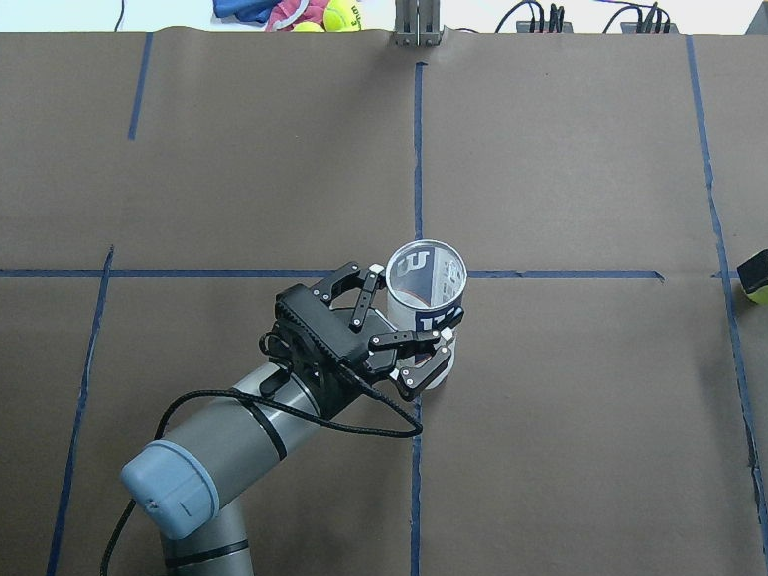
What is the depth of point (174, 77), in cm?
99.0
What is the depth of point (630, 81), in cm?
101.5
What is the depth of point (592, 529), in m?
0.788
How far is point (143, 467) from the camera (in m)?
0.525
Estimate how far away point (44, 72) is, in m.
1.013
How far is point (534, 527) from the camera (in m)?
0.789
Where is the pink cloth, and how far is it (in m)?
(281, 12), 1.168 m
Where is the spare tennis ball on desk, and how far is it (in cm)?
(339, 15), 111.1 cm
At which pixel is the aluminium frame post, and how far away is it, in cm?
(417, 22), 99.2 cm
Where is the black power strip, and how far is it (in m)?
(526, 18), 1.148 m
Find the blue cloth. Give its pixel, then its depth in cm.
(258, 11), 117.4 cm
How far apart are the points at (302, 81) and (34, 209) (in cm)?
40.6
